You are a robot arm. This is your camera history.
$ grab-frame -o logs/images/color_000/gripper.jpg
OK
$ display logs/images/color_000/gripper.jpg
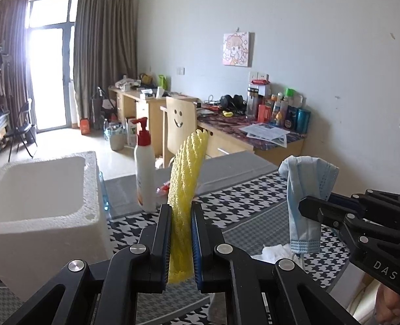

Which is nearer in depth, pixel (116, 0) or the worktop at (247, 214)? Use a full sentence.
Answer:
Of pixel (116, 0) and the worktop at (247, 214), the camera is closer to the worktop at (247, 214).
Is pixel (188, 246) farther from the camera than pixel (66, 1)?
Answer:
No
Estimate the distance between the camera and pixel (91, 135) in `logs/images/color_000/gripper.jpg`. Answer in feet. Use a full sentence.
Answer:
The distance from the camera to pixel (91, 135) in `logs/images/color_000/gripper.jpg` is 9.5 feet.
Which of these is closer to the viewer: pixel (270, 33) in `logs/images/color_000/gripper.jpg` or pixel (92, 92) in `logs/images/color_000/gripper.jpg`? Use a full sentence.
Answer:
Of pixel (270, 33) in `logs/images/color_000/gripper.jpg` and pixel (92, 92) in `logs/images/color_000/gripper.jpg`, nearest the camera position is pixel (270, 33) in `logs/images/color_000/gripper.jpg`.
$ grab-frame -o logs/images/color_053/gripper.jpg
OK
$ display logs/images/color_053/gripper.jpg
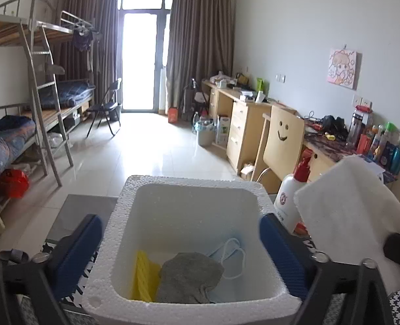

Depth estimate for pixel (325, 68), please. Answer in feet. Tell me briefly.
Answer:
Pixel (325, 68) has a depth from the camera of 4.4 feet.
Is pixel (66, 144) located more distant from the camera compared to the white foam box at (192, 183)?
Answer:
Yes
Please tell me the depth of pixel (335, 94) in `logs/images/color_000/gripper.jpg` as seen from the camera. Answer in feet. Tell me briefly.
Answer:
The camera is separated from pixel (335, 94) in `logs/images/color_000/gripper.jpg` by 3.1 feet.
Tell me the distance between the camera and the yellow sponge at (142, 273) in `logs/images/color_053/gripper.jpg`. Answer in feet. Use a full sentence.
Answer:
The yellow sponge at (142, 273) in `logs/images/color_053/gripper.jpg` sits 0.7 feet from the camera.
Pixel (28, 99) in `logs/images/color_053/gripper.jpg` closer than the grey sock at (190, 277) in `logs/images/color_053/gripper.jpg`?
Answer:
No
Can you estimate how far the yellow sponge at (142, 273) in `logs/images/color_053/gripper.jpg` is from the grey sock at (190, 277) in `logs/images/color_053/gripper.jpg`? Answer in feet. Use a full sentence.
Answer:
The Euclidean distance from the grey sock at (190, 277) in `logs/images/color_053/gripper.jpg` to the yellow sponge at (142, 273) in `logs/images/color_053/gripper.jpg` measures 0.2 feet.
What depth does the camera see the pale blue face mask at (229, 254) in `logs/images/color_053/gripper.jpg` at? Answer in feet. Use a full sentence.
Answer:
The pale blue face mask at (229, 254) in `logs/images/color_053/gripper.jpg` is at a depth of 0.8 feet.
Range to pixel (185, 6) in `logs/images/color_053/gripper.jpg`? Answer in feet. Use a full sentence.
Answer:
The camera sees pixel (185, 6) in `logs/images/color_053/gripper.jpg` at a depth of 9.0 feet.
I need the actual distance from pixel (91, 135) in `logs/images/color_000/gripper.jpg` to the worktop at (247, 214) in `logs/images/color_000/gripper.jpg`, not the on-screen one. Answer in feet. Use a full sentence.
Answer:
The distance of pixel (91, 135) in `logs/images/color_000/gripper.jpg` from the worktop at (247, 214) in `logs/images/color_000/gripper.jpg` is about 10.2 feet.
